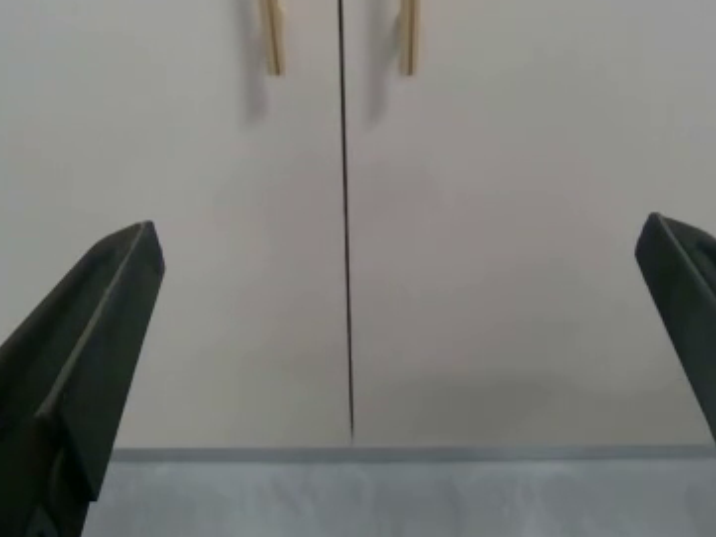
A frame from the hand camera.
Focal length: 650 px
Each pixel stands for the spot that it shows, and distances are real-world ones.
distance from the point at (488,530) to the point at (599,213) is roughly 45.1 cm
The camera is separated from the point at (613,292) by 56.6 cm.
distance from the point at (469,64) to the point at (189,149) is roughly 20.2 cm
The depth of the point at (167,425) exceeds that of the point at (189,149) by 23.4 cm.
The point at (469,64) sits 41.9 cm from the camera.
